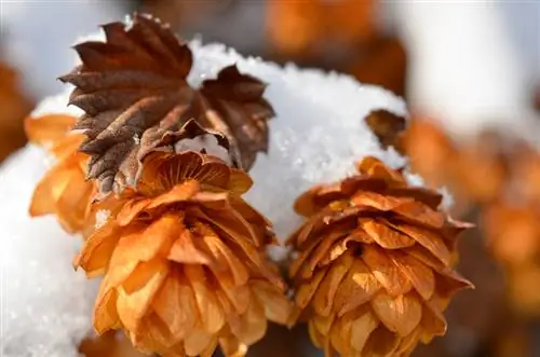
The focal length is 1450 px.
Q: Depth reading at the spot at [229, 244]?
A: 8.4 inches
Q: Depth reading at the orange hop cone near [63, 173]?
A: 9.1 inches
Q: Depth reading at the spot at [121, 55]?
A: 9.3 inches
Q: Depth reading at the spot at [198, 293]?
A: 8.2 inches
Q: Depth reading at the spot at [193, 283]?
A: 8.2 inches
